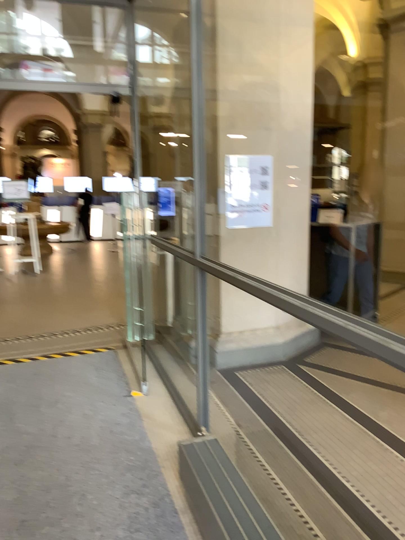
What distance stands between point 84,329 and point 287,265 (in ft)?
7.46

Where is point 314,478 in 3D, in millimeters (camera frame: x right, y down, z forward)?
(562, 1065, 2271)

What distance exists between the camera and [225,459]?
6.70ft

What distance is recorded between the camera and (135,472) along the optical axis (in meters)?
2.44

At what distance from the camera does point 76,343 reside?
4551 millimetres

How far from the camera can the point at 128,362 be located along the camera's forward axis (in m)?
3.80

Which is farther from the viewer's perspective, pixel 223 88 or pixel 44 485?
pixel 223 88

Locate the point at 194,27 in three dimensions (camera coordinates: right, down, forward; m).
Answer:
(-0.08, -2.02, 3.75)

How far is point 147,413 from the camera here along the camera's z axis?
3.09 meters

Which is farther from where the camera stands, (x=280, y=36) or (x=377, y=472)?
(x=280, y=36)

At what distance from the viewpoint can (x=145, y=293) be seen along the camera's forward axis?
351 cm

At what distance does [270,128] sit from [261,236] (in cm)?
92

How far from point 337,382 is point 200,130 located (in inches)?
91.4

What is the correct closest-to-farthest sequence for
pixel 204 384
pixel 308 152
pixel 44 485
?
pixel 44 485 → pixel 204 384 → pixel 308 152

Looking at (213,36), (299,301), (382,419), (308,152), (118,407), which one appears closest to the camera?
(299,301)

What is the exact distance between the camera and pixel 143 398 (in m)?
3.32

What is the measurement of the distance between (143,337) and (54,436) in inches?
38.6

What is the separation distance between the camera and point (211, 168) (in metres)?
3.91

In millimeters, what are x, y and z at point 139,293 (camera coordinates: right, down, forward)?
(-500, 193, 3496)

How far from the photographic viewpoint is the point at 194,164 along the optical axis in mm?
3457

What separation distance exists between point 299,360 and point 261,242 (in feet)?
3.70

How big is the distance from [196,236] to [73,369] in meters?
2.01
